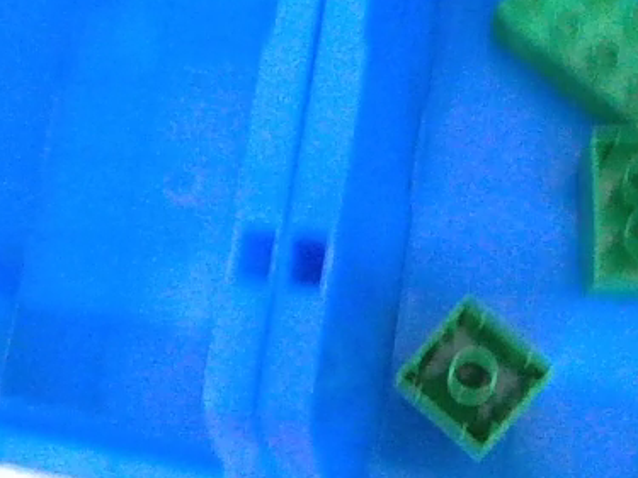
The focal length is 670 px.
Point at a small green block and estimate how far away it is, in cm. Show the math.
Location: (472, 378)
Edge pixels: (430, 338), (516, 415)
Size in pixels = √((516 - 430)² + (415 - 338)²) = 115 px
Actual size ≈ 3.1 cm
Depth = focal length × actual size / size in pixels = 670 × 3.1 / 115 = 18.1 cm
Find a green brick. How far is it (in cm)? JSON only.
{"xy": [623, 56], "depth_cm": 21.1}
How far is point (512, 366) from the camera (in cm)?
18.8
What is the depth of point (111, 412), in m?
0.255
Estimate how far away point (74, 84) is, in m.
0.280
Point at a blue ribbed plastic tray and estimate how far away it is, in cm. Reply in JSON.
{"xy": [131, 182], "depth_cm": 26.8}
